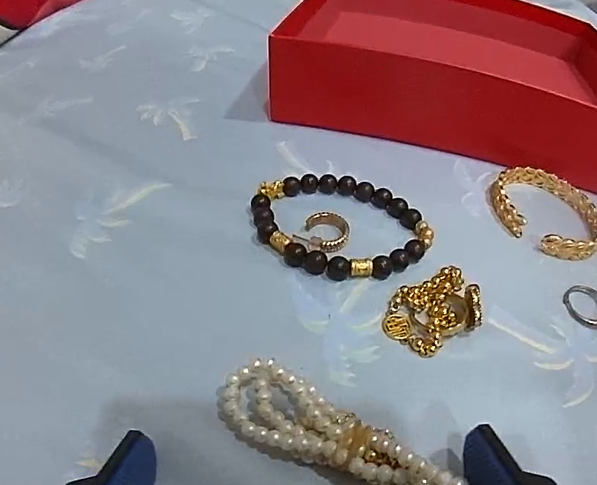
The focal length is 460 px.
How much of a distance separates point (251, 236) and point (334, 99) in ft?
0.30

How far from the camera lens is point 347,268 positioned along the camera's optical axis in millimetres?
158

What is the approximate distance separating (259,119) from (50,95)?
16.1cm

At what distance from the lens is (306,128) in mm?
238

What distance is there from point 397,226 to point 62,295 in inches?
5.25

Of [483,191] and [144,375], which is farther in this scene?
[483,191]

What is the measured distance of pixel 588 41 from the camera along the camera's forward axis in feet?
1.09

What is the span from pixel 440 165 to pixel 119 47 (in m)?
0.28

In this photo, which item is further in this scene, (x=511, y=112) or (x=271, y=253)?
(x=511, y=112)

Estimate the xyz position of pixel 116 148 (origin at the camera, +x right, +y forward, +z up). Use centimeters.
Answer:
(-9.4, 22.2, 5.1)

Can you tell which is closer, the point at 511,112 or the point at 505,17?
the point at 511,112

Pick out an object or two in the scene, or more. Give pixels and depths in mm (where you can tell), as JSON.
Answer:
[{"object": "bunched gold chain", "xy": [435, 312]}, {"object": "silver ring", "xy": [580, 304]}, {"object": "gold cuff", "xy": [595, 241], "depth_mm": 175}, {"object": "pearl bracelet", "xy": [305, 427]}, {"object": "black bead bracelet", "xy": [264, 212]}]

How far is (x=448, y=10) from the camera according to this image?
0.38 metres

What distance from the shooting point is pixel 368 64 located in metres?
0.20

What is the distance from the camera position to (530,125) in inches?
8.00

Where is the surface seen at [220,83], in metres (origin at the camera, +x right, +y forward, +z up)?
(-0.049, 0.277, 0.102)

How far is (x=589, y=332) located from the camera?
5.77 inches

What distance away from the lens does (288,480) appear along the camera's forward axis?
10.9 cm
